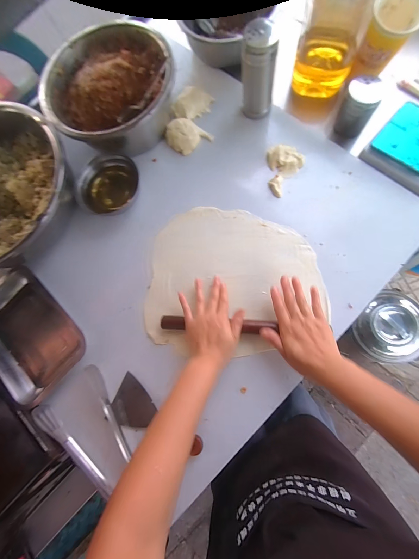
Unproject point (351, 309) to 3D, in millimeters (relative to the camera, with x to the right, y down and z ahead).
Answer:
(256, 55, 447)

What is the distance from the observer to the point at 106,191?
55.2cm

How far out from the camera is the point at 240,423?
0.442m

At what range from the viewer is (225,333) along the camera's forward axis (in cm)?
42.2

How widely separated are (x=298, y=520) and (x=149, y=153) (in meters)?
0.692

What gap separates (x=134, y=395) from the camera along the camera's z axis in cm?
46.6

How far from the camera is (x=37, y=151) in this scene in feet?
1.814

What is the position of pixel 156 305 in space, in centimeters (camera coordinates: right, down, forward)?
(-10.7, 5.1, 49.5)

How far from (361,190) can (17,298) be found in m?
0.757

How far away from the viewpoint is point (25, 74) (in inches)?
25.20

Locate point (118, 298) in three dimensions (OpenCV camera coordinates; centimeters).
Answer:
(-22.7, 4.7, 61.9)

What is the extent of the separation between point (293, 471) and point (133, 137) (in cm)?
76.0

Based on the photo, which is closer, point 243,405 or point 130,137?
point 243,405

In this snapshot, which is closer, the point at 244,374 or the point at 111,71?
the point at 244,374

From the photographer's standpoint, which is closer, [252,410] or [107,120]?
[252,410]

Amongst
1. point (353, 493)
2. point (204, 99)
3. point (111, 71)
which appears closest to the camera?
point (353, 493)

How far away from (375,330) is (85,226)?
965 mm

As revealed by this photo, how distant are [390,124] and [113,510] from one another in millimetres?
737

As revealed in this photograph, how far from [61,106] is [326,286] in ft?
2.180

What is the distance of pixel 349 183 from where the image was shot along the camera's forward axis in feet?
1.620

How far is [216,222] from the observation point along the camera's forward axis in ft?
1.661

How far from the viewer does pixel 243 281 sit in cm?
48.4

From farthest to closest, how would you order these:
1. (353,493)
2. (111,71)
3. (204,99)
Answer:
(204,99) → (111,71) → (353,493)
